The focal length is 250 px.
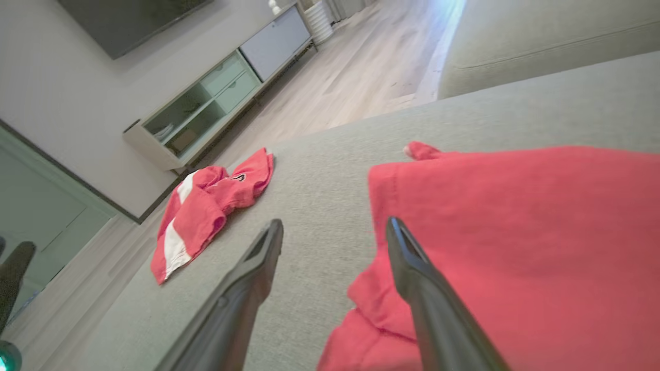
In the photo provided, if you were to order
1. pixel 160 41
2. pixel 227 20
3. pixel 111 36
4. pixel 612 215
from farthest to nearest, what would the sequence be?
1. pixel 227 20
2. pixel 160 41
3. pixel 111 36
4. pixel 612 215

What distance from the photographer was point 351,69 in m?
1.75

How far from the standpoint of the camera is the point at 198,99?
6.469 ft

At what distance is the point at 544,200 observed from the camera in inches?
4.06

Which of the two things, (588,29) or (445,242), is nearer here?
(445,242)

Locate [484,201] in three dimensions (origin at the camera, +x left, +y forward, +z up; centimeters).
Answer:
(-7.0, 11.5, 0.2)

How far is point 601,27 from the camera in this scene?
0.929ft

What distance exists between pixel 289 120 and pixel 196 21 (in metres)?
1.36

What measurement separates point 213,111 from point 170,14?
2.555 feet

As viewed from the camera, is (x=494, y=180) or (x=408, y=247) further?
(x=494, y=180)

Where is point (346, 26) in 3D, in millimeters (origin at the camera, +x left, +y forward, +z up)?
(-184, 2932, 2107)

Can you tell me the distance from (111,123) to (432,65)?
2.05m

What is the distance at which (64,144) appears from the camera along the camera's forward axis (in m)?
1.51

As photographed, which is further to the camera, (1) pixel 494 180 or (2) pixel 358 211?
(2) pixel 358 211

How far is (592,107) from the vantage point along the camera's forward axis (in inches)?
6.73

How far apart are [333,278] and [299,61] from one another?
3.23 m

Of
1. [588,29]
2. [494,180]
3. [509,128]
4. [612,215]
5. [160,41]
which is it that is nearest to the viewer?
[612,215]

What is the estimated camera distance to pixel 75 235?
84.17 inches

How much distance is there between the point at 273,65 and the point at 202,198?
2.36 metres

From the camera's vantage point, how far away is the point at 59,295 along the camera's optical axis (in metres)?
1.82

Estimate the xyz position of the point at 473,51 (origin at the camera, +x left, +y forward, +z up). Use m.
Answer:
(-0.223, 0.388, 0.242)

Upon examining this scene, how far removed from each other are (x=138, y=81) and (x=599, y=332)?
2467 millimetres

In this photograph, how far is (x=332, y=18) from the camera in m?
3.37
